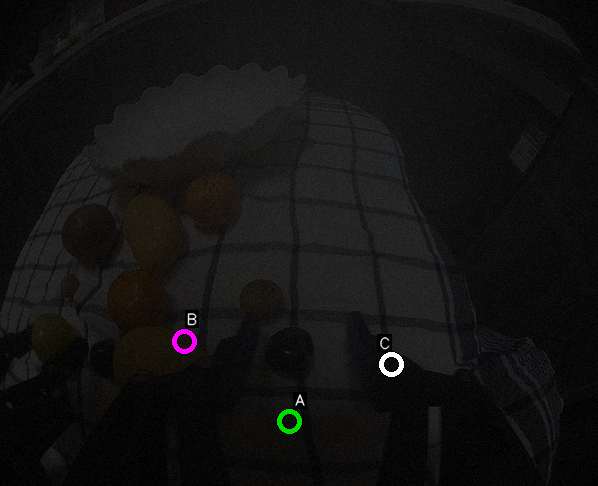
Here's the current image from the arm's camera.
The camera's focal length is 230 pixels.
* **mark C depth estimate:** 0.077 m
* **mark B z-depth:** 0.103 m
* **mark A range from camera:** 0.114 m
